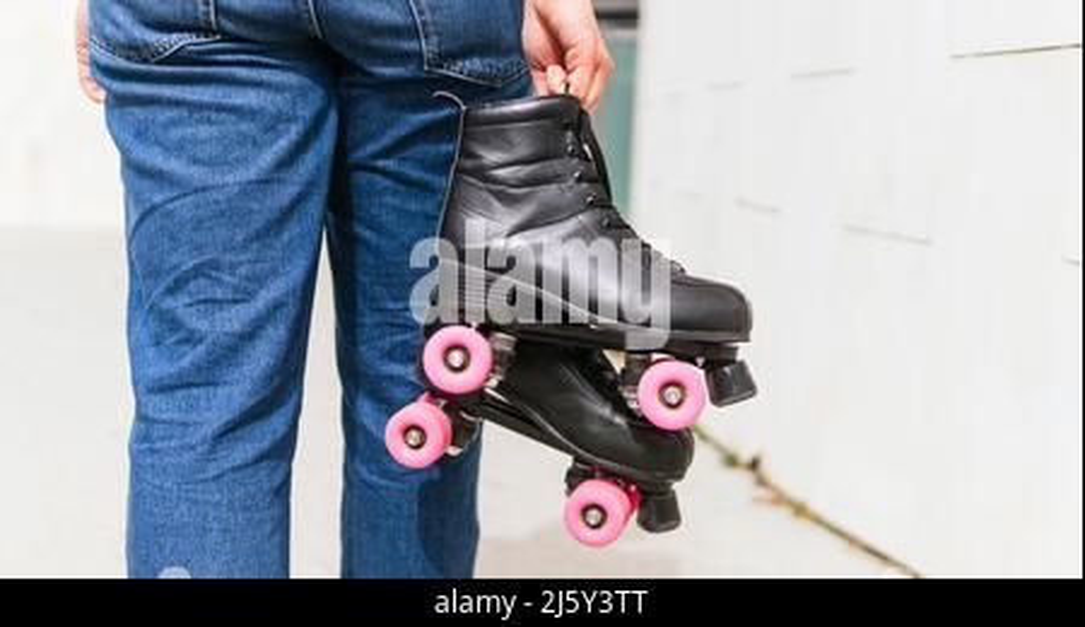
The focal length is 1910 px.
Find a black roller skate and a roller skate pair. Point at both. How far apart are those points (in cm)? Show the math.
Black roller skate: pixel (572, 430), depth ~ 166.0 cm
Roller skate pair: pixel (570, 324), depth ~ 161.6 cm
Difference in the image plane ~ 9.3 cm
Depth difference = 166.0 - 161.6 = 4.4 cm
Distance = sqrt(difference in the image plane**2 + depth difference**2) = sqrt(9.3**2 + 4.4**2) = 10.3 cm
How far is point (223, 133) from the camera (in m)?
1.548
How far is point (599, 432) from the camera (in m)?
1.653
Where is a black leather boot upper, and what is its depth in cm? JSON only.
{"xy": [565, 206], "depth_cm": 163.0}
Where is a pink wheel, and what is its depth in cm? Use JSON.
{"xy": [673, 396], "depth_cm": 161.1}
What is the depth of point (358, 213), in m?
1.711
